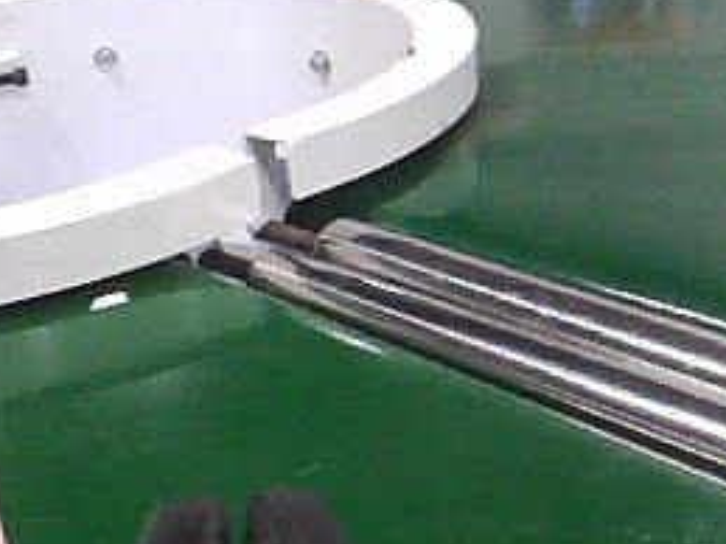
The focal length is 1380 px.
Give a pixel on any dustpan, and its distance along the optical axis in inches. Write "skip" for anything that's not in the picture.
skip
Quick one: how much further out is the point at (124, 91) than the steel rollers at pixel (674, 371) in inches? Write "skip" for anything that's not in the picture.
23.9 inches
